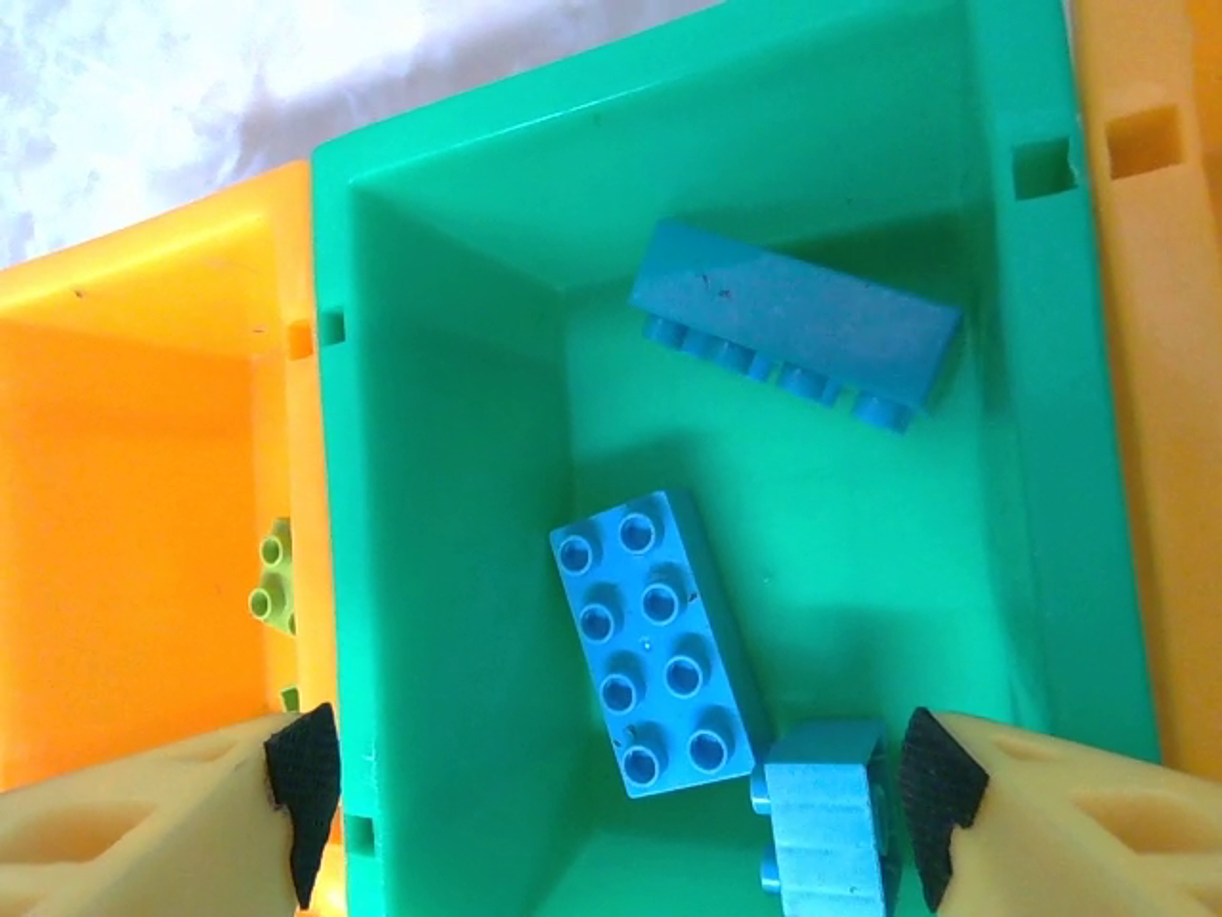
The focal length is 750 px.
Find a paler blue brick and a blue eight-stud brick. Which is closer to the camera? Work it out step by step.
Paler blue brick: at (833, 820), depth ≈ 14.2 cm
Blue eight-stud brick: at (653, 640), depth ≈ 17.2 cm
Depths: 14.2 < 17.2
Closer to the camera: paler blue brick
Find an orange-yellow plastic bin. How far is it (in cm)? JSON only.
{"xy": [134, 383], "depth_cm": 22.1}
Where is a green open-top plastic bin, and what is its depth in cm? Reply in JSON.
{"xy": [459, 228], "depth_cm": 15.9}
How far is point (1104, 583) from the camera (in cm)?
8.8
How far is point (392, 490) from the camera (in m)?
0.142
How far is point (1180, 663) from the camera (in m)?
0.083
